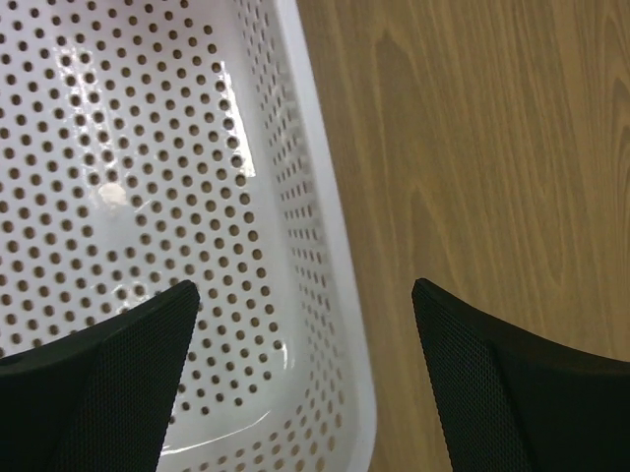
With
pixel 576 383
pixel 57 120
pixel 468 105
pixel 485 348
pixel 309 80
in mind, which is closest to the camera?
pixel 576 383

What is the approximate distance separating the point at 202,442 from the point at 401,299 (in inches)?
6.30

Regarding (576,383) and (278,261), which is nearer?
(576,383)

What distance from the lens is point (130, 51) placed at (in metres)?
0.234

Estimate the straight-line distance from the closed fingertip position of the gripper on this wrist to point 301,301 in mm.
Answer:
93

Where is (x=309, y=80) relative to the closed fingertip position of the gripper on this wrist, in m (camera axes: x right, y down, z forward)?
(0.002, -0.087, 0.017)

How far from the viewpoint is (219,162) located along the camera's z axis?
0.243 metres

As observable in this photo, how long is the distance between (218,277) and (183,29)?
0.509ft

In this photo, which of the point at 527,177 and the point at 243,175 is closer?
the point at 243,175

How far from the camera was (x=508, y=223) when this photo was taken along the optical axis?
0.275 metres

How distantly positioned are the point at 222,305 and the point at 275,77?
140mm

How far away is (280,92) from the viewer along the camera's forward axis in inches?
7.44

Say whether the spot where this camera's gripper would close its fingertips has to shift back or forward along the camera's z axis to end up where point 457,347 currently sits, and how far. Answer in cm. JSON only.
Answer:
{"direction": "back", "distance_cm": 4.6}

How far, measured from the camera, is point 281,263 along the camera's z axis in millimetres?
252

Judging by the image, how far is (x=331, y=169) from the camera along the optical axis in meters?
0.168

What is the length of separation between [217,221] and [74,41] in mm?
136

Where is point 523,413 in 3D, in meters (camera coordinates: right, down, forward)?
(0.037, 0.032, 0.070)

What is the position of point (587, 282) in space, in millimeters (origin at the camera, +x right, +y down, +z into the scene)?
(201, 33, 286)

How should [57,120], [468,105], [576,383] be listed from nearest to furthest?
[576,383]
[57,120]
[468,105]

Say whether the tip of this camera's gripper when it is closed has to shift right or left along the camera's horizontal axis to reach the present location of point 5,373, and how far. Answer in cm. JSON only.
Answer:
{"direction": "left", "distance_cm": 4.8}

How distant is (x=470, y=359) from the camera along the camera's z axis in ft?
0.310

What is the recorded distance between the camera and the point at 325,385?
0.698 feet

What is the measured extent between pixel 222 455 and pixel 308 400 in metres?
0.064

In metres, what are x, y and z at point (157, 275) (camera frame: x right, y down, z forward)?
(-0.100, 0.023, 0.243)

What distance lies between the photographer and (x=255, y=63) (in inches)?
8.70

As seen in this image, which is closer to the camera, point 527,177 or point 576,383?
point 576,383

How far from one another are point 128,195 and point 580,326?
329mm
